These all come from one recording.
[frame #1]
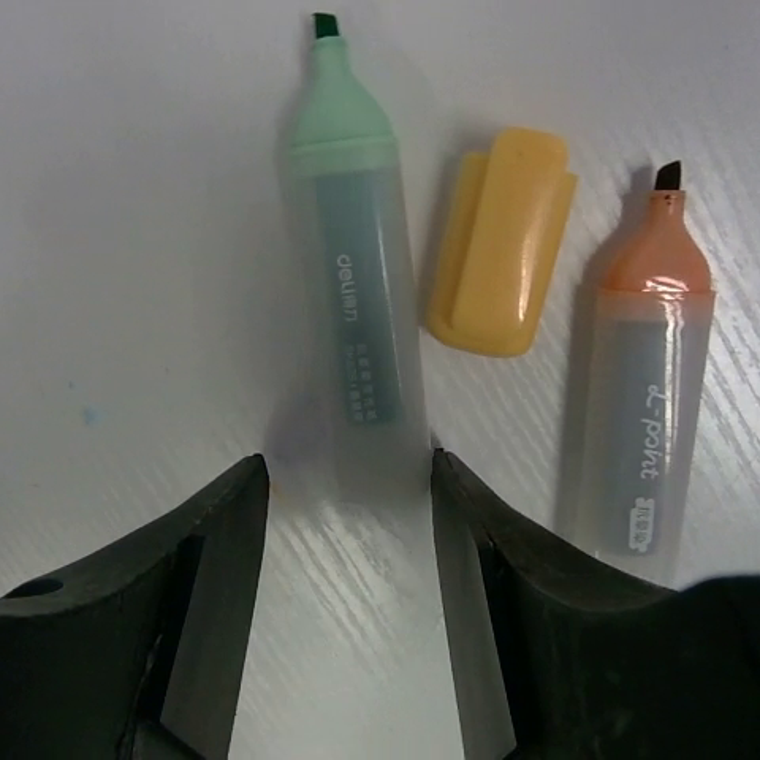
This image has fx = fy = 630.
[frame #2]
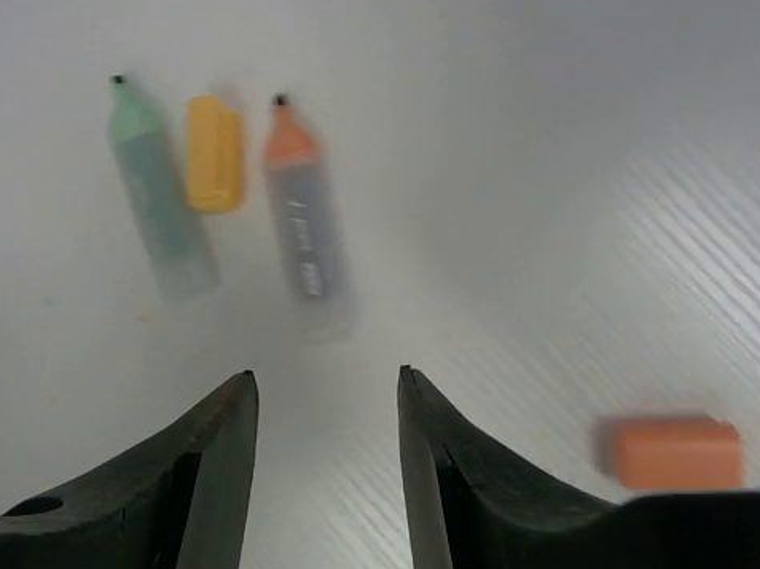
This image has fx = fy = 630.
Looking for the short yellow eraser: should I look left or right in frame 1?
Right.
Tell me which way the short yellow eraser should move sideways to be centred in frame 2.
Right.
